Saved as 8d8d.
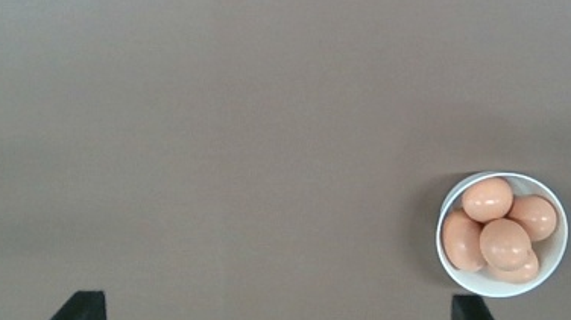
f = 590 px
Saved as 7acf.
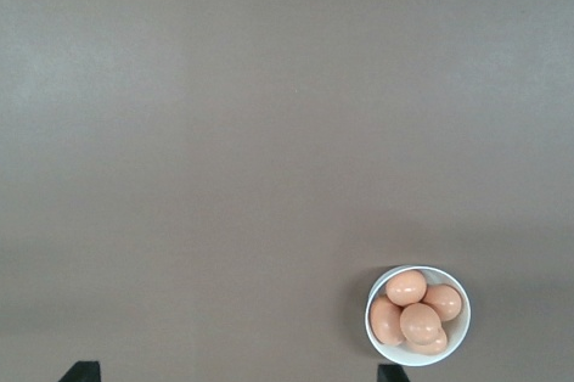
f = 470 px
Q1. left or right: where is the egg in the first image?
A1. right

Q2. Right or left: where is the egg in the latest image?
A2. right

